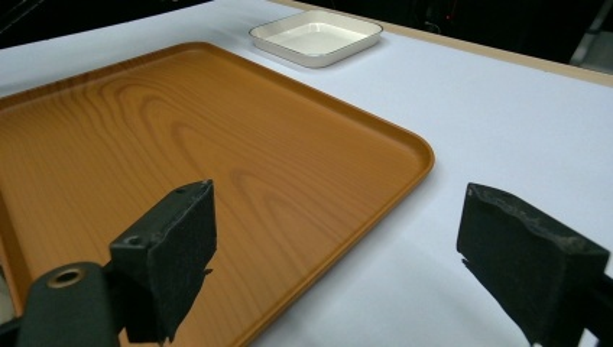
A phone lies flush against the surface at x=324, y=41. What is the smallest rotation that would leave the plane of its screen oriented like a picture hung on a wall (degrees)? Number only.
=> 90
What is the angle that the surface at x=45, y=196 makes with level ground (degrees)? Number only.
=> 1
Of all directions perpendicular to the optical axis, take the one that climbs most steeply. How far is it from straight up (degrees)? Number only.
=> 44
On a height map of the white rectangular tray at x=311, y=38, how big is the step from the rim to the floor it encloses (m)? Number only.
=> 0.015
